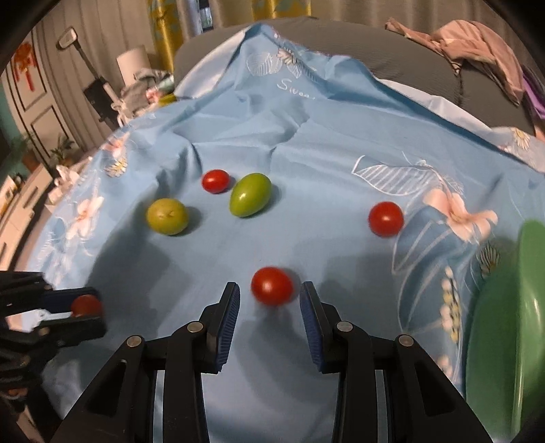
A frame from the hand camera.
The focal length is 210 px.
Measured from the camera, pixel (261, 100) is 13.5 inches away.
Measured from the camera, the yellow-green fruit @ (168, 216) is 6.7 inches away.
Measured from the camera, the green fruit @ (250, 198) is 7.0 inches away.
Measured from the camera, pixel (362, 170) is 7.2 inches away.
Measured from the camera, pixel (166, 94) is 20.2 inches away.
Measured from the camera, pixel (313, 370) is 4.5 inches away.
